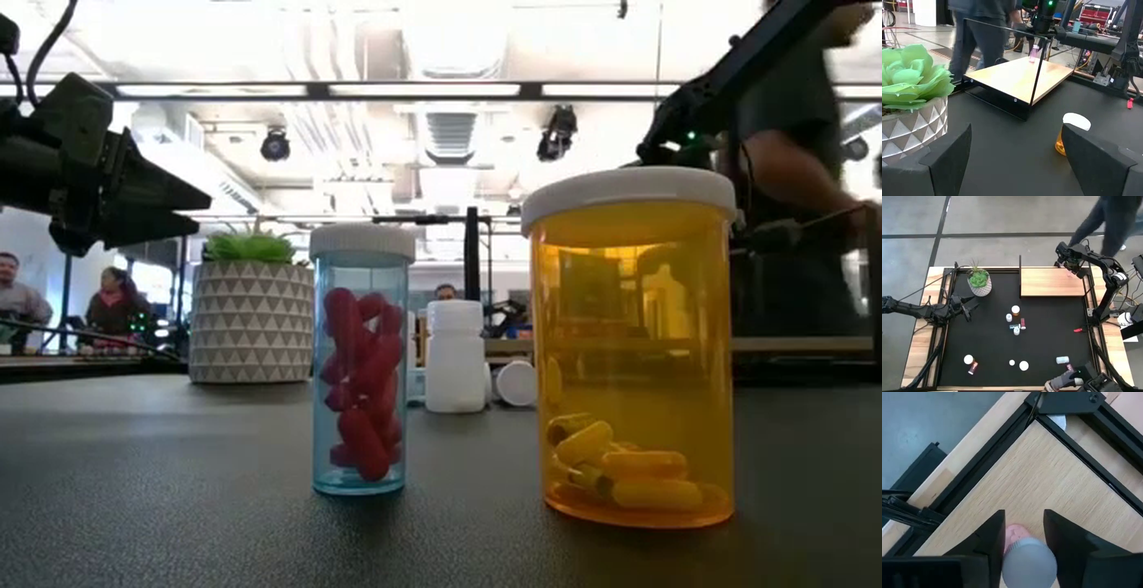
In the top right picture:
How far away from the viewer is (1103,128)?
413mm

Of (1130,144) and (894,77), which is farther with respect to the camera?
(1130,144)

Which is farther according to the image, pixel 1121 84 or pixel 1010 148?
pixel 1121 84

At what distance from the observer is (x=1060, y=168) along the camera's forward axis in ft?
0.844

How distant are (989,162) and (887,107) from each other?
0.543 feet

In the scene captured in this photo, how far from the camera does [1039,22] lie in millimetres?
575

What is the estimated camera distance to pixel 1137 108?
0.512m

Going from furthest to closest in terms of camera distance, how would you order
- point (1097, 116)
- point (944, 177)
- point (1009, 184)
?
point (1097, 116), point (1009, 184), point (944, 177)

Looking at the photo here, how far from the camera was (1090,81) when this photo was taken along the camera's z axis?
24.90 inches

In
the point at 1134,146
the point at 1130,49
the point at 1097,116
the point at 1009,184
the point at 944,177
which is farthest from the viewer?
the point at 1130,49

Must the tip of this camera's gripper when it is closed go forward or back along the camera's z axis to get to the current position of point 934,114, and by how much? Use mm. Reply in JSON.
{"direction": "forward", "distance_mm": 43}

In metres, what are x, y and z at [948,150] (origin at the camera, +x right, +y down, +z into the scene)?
(-0.026, 0.021, 0.069)

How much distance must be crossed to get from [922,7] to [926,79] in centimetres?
469.3

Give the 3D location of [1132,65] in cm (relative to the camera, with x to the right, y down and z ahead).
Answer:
(36.8, -10.0, 56.3)

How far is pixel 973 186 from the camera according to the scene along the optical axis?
0.705 ft

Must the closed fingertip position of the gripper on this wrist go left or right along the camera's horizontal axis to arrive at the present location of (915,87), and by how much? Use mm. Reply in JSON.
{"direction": "left", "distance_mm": 73}

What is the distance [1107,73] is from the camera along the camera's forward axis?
2.260ft

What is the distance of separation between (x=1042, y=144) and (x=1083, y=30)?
0.900m

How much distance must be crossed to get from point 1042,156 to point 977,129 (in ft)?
0.385

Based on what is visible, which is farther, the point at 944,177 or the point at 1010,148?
the point at 1010,148

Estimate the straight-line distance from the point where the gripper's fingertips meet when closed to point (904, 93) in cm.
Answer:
7.9

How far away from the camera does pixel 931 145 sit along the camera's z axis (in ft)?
0.235

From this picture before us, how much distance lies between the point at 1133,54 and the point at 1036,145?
1.537 feet

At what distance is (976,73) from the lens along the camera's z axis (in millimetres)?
450

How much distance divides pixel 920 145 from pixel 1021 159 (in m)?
0.155

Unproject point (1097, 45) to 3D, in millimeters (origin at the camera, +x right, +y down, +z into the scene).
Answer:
(401, -246, 857)

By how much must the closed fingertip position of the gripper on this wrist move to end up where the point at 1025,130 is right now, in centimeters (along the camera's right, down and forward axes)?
(1.9, 3.9, 20.8)
